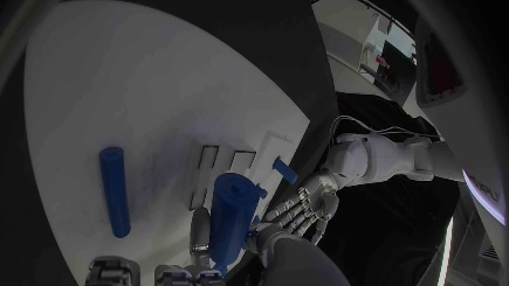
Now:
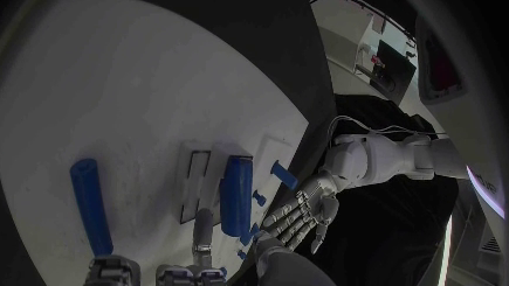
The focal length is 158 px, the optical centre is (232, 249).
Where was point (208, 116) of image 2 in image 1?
[218, 114]
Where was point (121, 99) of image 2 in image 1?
[144, 98]
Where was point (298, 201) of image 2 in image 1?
[300, 197]
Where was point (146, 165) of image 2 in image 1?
[163, 156]
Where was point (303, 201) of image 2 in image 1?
[305, 197]
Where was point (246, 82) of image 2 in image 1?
[251, 84]
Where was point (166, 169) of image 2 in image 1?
[180, 161]
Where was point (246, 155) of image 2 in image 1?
[250, 151]
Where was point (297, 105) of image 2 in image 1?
[299, 104]
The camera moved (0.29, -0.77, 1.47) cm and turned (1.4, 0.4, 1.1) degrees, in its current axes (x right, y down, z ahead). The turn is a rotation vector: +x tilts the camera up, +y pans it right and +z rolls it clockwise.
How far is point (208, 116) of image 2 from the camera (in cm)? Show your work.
In image 1: (218, 114)
Lens distortion: too large to triangulate
Estimated depth: about 10.0 cm
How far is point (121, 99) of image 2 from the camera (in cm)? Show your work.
In image 1: (144, 98)
Lens distortion: too large to triangulate
Estimated depth: about 5.2 cm
